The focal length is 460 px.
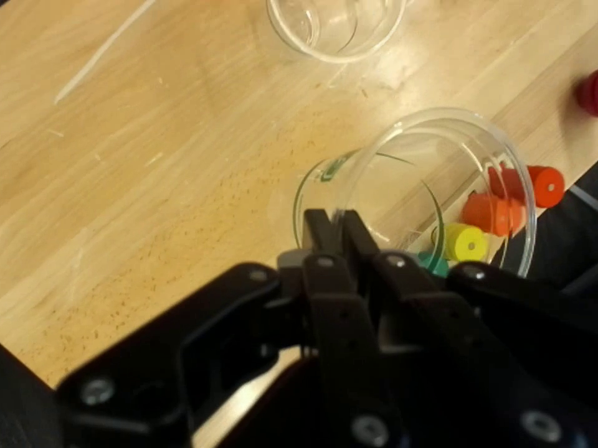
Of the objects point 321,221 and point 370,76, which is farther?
point 370,76

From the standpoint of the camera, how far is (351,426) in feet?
0.221

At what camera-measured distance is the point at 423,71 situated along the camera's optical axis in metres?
0.445

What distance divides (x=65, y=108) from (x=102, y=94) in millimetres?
31

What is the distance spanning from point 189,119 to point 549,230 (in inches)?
62.99

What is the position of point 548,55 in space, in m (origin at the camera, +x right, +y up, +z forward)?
(0.250, 0.171, 0.486)

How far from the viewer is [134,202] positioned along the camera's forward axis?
0.376 metres

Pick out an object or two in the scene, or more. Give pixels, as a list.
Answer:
- clear cup [390, 180]

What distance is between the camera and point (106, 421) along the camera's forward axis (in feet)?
0.246

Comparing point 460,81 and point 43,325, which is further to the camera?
point 460,81

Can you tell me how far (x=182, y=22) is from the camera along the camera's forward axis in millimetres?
378

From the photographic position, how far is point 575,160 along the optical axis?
507 mm

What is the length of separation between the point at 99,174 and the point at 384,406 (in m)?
0.352

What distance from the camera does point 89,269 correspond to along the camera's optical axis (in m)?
0.370

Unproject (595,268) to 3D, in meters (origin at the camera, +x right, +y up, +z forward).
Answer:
(1.032, -0.156, 1.695)

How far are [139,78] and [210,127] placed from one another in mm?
70

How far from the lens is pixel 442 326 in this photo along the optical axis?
0.095 metres

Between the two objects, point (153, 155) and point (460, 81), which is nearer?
point (153, 155)
